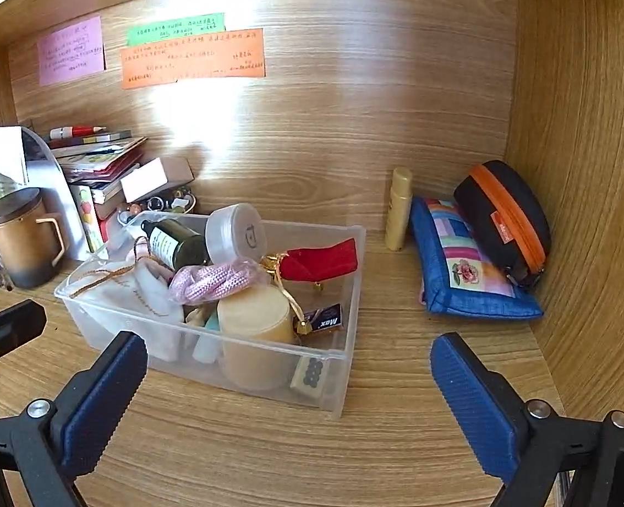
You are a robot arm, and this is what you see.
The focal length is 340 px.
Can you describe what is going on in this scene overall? A gripper is facing a shelf where an open bin holds a mix of small items such as jars, a bottle and little bags. A mug, books and papers are on the left, and a slim bottle and two pouches are on the right. Handwritten notes are stuck to the back panel.
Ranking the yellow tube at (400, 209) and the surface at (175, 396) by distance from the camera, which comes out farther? The yellow tube at (400, 209)
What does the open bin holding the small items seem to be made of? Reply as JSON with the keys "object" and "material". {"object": "open bin", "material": "clear plastic"}
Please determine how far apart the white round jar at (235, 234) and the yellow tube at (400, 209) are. Approx. 8.3 inches
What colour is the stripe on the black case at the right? The stripe on the black case is orange.
